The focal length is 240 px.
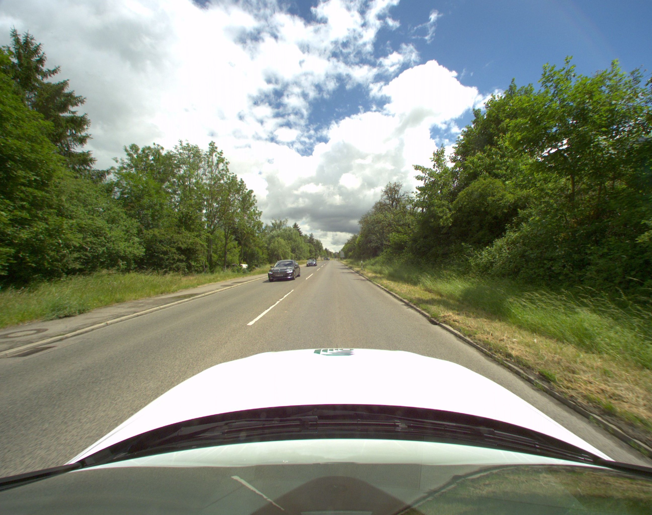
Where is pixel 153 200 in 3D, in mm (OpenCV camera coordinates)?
(-12601, -3895, 17326)

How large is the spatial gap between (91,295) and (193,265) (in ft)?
41.1

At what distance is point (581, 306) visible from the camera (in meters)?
5.10

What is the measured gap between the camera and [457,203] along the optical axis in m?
13.4

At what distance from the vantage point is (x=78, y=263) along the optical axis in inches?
445

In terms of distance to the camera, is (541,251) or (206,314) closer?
(206,314)

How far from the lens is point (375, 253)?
49.5m

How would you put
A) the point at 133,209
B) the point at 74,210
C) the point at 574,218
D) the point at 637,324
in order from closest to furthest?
the point at 637,324, the point at 574,218, the point at 74,210, the point at 133,209

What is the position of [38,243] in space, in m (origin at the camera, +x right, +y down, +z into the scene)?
(-11.75, -0.50, 9.81)

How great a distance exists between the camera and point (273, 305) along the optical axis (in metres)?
7.91

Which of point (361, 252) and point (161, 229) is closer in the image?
point (161, 229)

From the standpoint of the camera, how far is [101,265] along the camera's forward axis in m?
13.9

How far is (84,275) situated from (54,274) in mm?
1489

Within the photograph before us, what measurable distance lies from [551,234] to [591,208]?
1.26 meters

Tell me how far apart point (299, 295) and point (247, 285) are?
728 centimetres

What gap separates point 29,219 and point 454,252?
19607 millimetres

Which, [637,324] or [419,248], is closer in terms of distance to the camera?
[637,324]

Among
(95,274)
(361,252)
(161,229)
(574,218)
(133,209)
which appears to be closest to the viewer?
(574,218)

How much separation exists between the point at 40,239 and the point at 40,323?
5.04m

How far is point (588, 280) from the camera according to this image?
6735 millimetres

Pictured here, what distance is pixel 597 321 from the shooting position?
14.3ft

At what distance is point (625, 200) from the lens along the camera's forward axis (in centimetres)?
642

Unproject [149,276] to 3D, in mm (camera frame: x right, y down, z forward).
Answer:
(-10988, 1202, 14803)
